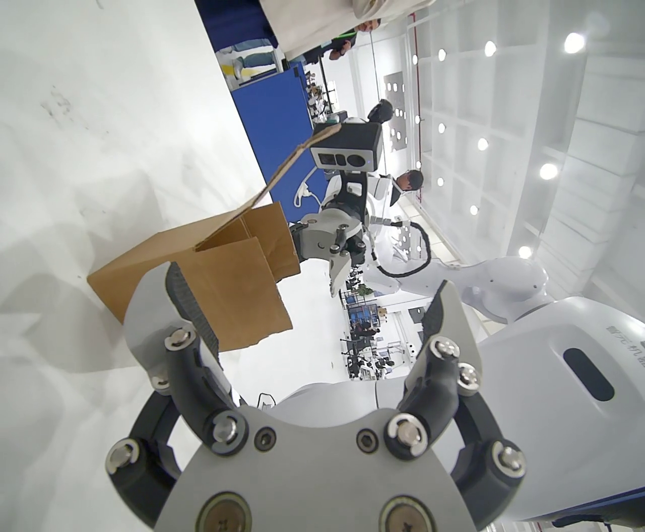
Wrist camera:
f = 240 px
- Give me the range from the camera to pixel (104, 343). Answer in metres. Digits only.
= 0.148
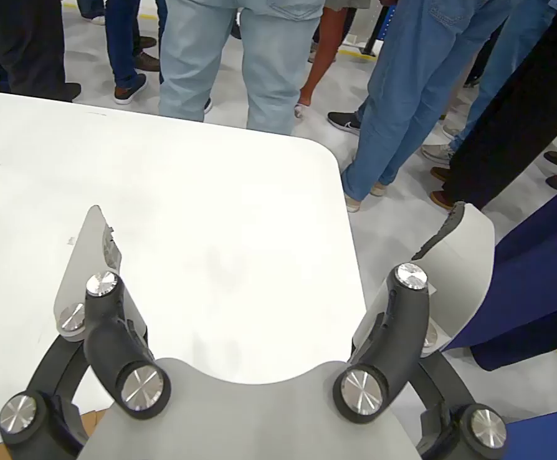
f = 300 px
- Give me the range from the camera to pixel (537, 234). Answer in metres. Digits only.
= 0.557
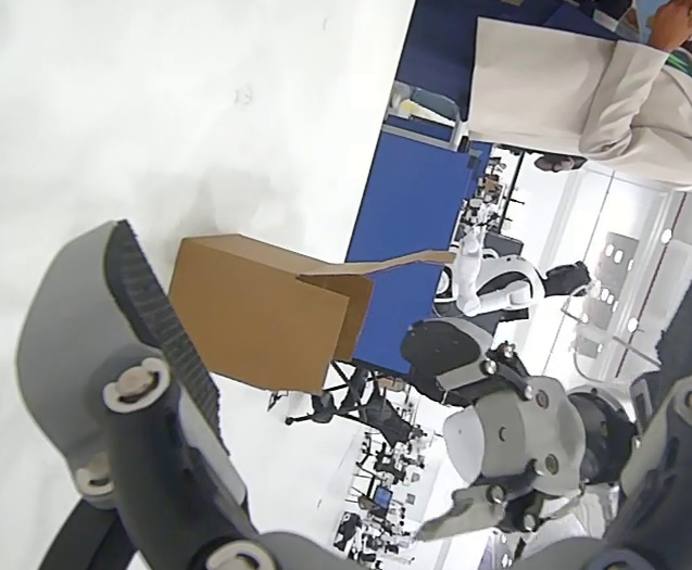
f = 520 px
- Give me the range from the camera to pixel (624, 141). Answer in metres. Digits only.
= 0.990
